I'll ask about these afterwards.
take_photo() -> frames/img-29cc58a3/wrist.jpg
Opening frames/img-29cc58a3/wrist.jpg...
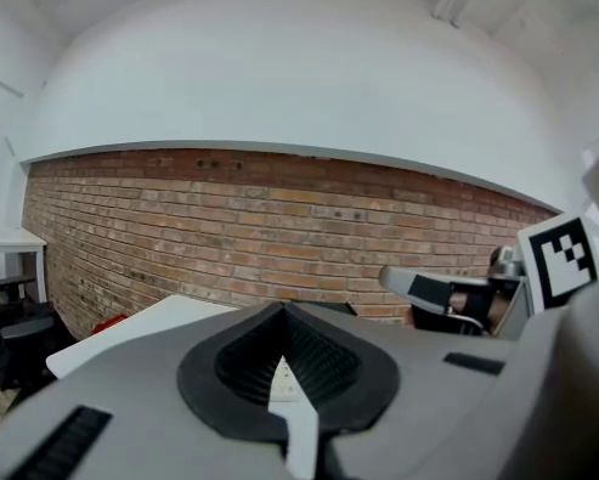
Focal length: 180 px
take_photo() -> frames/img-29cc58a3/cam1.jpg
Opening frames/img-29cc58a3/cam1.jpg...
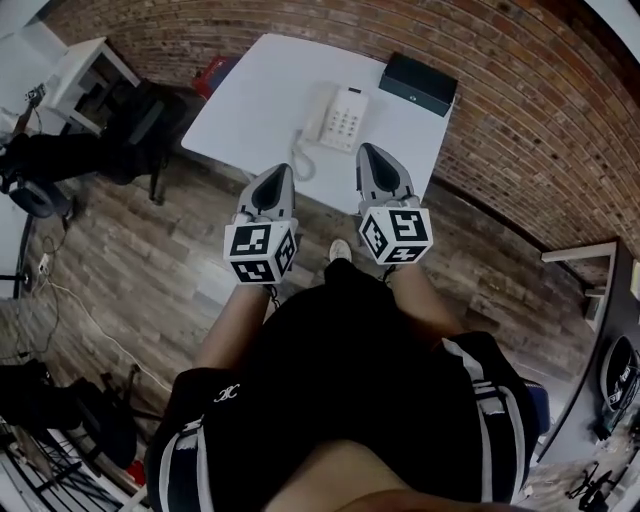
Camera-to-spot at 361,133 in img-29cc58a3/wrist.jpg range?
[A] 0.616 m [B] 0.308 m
[A] 0.616 m
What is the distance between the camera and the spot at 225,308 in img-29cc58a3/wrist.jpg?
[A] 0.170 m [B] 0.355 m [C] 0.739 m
[C] 0.739 m
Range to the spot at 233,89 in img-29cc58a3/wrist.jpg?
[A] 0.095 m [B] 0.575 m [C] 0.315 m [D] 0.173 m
[B] 0.575 m
